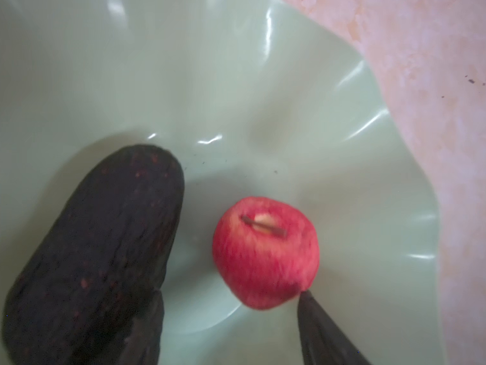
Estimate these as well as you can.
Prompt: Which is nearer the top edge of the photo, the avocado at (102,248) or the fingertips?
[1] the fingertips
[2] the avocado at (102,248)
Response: [2] the avocado at (102,248)

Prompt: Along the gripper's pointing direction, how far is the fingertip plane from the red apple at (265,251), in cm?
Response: 0.9 cm

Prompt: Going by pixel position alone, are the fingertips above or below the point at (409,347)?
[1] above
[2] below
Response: [1] above

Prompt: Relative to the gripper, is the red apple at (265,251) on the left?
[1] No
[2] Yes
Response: [1] No

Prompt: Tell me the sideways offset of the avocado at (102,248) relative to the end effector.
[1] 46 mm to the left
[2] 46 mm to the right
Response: [1] 46 mm to the left

